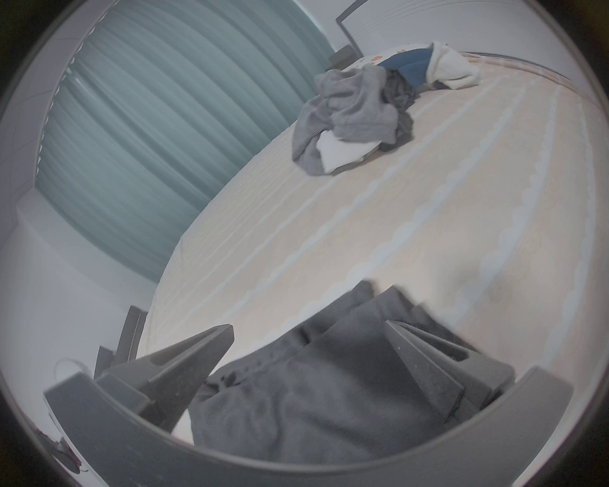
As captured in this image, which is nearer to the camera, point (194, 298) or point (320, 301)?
point (320, 301)

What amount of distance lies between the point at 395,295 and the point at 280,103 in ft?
4.927

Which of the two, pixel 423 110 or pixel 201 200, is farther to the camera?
pixel 201 200

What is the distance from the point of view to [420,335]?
0.068m

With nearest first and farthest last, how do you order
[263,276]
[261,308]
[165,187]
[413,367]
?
[413,367], [261,308], [263,276], [165,187]

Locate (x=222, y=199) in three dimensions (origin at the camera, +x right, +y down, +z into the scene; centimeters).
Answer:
(-43.7, -23.8, 81.3)

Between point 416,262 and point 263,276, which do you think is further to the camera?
point 263,276

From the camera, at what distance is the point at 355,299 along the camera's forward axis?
0.121 metres

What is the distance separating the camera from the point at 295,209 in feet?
0.899

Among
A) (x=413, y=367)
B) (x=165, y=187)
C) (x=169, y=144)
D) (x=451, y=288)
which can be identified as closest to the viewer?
(x=413, y=367)

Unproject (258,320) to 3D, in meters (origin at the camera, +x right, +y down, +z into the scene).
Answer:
(-0.057, 0.094, 0.187)

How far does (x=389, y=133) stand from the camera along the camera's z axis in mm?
182

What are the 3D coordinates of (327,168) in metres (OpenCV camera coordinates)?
(0.038, -0.120, 0.249)

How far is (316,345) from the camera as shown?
0.117m

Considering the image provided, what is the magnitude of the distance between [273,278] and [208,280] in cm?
22.9

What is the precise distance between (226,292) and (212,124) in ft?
4.603

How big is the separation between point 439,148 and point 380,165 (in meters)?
0.085

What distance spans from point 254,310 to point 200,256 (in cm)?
40.8

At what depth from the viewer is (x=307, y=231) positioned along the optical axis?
22.2 cm

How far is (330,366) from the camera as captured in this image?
103mm

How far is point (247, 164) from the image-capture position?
102.5 cm

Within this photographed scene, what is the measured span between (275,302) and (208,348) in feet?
0.410

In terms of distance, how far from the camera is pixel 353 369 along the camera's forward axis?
95 mm
